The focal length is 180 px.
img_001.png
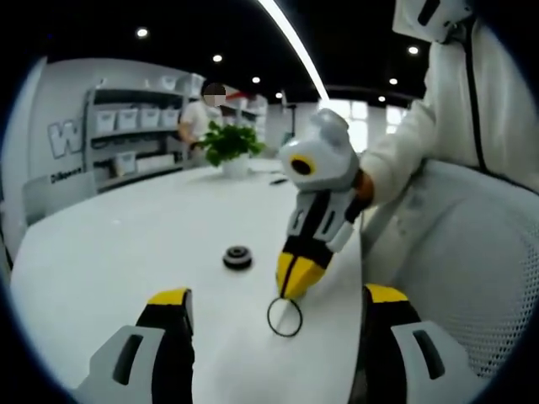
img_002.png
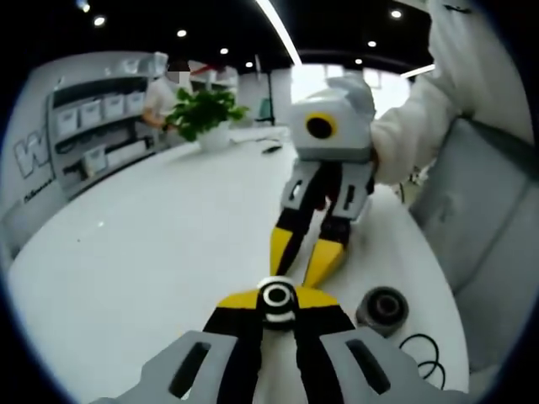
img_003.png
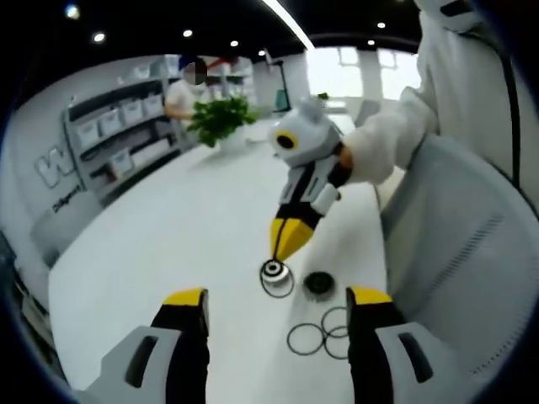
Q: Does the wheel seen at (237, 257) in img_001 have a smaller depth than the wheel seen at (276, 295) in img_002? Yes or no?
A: no
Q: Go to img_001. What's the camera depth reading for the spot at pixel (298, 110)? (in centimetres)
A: approx. 491.9 centimeters
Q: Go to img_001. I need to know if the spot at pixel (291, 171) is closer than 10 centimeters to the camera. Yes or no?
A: no
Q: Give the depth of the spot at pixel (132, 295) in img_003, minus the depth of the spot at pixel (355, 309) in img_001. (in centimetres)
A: 6.4 centimeters
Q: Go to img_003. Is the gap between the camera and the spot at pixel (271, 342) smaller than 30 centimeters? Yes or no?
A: yes
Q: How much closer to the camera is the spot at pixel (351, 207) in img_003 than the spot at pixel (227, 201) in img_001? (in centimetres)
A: 18.6 centimeters
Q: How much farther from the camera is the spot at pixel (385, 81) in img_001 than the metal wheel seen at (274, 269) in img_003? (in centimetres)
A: 268.4 centimeters
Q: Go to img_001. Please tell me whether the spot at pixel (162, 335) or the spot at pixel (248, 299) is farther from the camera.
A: the spot at pixel (248, 299)
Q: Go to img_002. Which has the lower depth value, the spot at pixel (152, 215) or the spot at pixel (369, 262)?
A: the spot at pixel (369, 262)
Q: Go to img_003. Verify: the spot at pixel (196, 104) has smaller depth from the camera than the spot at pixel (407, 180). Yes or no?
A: no
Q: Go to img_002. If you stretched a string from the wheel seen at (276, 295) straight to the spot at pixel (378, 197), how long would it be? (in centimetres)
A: approx. 25.8 centimeters
